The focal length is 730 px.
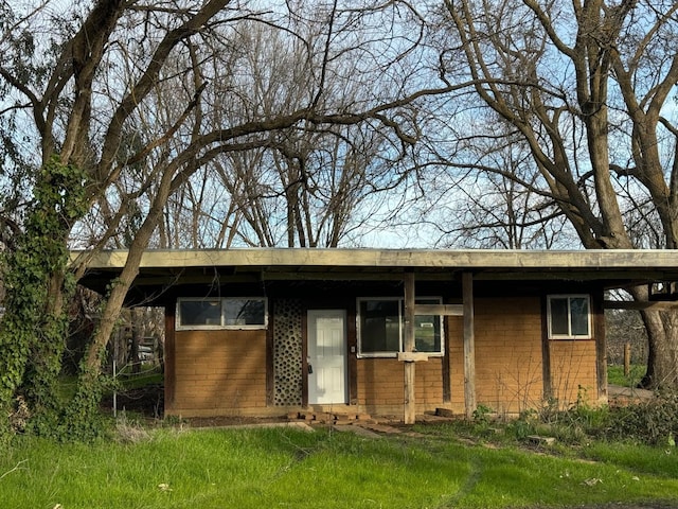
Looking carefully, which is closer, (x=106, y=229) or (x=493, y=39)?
(x=106, y=229)

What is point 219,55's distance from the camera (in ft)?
38.2

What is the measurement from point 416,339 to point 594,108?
25.6 feet

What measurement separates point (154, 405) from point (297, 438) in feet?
23.4

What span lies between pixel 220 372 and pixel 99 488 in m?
7.10

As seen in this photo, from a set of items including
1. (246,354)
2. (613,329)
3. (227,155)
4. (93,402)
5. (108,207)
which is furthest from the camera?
(613,329)

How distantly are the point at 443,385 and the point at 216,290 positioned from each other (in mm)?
5091

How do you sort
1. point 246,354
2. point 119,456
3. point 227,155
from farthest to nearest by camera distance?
point 227,155
point 246,354
point 119,456

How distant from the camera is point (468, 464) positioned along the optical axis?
29.8 ft

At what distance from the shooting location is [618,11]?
1588cm

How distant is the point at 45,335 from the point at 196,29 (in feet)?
16.1

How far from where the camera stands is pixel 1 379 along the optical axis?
31.3 ft

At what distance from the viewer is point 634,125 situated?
1936 centimetres

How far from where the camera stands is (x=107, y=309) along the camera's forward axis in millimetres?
10719

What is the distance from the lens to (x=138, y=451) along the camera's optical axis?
8.98 meters

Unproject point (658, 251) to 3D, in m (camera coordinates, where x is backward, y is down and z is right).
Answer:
(-12.27, -0.04, 5.38)

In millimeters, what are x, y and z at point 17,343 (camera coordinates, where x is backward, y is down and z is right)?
(-9703, 1179, -4286)

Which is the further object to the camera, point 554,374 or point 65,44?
point 554,374

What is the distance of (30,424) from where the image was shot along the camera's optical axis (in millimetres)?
9852

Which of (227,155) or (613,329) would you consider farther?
(613,329)

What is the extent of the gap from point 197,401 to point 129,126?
562 cm

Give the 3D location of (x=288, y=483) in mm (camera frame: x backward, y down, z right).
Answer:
(-8016, 2514, -554)

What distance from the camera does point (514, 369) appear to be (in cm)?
1527
